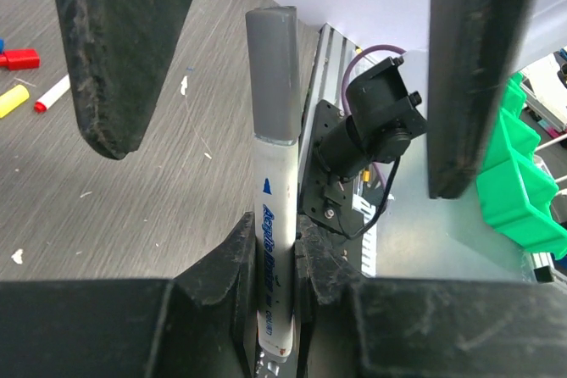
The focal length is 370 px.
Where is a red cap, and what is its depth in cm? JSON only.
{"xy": [19, 59], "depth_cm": 30.3}
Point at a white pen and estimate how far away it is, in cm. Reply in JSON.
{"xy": [270, 22], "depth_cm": 8.0}
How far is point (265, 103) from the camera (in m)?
0.09
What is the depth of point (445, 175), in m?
0.07
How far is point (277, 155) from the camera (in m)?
0.10
